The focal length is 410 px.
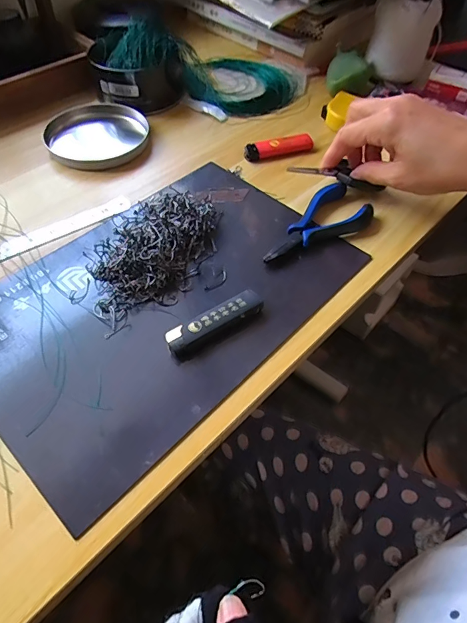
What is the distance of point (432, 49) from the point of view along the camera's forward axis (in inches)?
22.60

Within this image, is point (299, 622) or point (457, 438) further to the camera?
point (457, 438)

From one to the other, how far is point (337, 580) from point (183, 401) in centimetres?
33.2

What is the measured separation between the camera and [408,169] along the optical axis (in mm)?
332

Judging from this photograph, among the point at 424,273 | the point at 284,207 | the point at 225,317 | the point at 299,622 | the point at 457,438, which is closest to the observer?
the point at 225,317

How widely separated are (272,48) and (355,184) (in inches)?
12.36

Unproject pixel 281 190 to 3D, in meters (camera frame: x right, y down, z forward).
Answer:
(0.048, -0.121, 0.409)

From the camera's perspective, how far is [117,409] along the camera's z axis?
0.269 metres

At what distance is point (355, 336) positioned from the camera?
1.270 metres

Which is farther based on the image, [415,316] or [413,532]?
[415,316]

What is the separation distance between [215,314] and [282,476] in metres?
0.320

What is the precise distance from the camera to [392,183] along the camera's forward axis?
1.139ft

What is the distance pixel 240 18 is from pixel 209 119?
0.658 feet

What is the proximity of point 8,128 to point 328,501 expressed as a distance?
1.927ft

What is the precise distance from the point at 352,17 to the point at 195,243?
1.484 feet

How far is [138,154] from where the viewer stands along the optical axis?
1.477ft

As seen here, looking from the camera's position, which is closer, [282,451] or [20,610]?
[20,610]

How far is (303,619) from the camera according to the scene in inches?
35.06

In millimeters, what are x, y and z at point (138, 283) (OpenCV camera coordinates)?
(-75, -22, 323)

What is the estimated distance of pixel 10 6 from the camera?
0.496 m

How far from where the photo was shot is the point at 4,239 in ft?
1.194

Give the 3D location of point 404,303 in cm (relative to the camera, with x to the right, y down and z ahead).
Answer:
(59.0, -2.9, 141.6)

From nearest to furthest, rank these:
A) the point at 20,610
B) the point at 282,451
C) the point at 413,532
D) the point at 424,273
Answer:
the point at 20,610 < the point at 413,532 < the point at 282,451 < the point at 424,273
